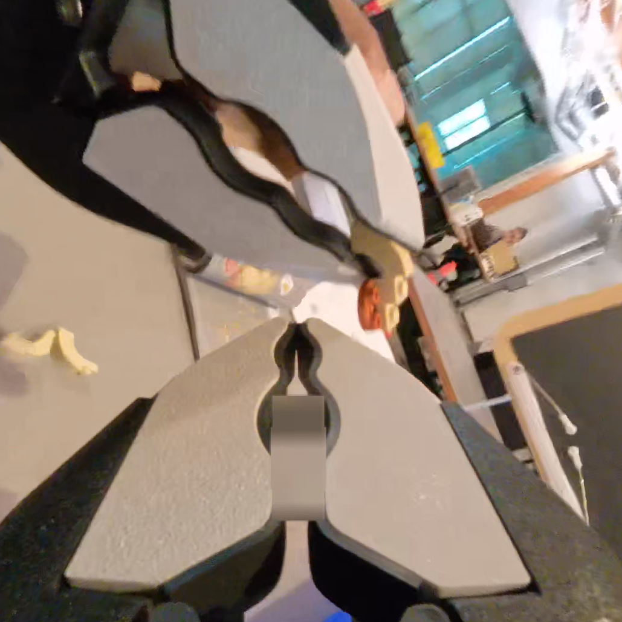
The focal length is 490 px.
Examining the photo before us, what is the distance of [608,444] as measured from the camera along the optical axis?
54.4cm

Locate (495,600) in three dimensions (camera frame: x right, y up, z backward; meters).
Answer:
(0.024, -0.037, -0.060)

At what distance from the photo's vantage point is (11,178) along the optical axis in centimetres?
25.1

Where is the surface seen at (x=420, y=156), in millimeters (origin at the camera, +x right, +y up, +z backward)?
(982, 1368, -4626)

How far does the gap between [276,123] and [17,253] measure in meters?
0.173

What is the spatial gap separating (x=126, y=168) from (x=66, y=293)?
0.140 m

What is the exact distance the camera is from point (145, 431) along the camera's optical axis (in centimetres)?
8.5

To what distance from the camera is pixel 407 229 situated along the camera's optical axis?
0.140m

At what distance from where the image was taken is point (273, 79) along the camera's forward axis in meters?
0.120

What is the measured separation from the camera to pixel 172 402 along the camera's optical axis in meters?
0.092

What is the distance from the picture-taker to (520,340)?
0.617 meters

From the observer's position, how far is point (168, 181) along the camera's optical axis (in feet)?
0.447

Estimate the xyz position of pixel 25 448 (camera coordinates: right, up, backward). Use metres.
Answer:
(-0.120, -0.059, -0.195)

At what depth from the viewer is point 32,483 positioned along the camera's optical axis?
0.627ft
